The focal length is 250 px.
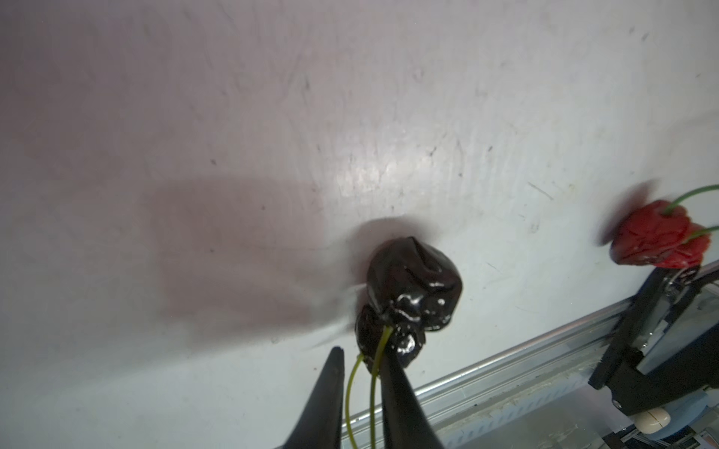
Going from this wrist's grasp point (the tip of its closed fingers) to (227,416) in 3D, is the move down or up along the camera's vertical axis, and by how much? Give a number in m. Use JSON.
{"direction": "down", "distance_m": 0.035}

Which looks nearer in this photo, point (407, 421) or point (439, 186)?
point (407, 421)

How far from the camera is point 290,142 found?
6.6 cm

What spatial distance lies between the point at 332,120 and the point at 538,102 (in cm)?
6.8

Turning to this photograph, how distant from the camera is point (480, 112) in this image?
0.077 metres

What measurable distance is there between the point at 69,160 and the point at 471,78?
9.9cm

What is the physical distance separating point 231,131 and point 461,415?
0.253m

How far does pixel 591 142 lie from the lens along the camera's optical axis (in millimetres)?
98

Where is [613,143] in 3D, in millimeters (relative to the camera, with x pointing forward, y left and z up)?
(102, -102, 29)

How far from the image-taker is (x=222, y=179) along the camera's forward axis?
6.6 cm

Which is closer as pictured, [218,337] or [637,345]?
[218,337]

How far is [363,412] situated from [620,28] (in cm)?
20.0

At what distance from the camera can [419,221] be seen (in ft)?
0.303

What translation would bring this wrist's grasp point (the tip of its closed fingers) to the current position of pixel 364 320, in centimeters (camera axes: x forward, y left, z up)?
(0.5, -0.2, 1.4)

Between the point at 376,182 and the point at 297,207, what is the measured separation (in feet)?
0.083

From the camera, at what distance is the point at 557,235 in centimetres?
12.2

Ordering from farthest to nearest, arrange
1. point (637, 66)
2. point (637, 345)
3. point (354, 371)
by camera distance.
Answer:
point (637, 345) → point (354, 371) → point (637, 66)

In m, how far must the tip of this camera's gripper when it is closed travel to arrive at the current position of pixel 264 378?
0.048

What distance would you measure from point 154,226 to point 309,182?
4.2 centimetres

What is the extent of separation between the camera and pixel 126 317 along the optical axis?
0.253 feet

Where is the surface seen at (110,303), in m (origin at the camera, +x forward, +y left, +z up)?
(0.073, 0.073, -0.023)

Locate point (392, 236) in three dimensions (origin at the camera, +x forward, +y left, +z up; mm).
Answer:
(92, -12, -6)

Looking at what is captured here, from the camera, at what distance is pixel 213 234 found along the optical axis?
7.2 centimetres

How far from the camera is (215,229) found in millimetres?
72

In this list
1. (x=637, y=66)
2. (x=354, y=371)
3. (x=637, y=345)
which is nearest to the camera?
(x=637, y=66)

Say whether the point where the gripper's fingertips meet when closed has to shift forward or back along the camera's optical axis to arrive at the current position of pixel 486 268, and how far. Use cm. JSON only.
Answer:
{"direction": "forward", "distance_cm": 2.4}

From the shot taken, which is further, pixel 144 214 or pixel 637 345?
pixel 637 345
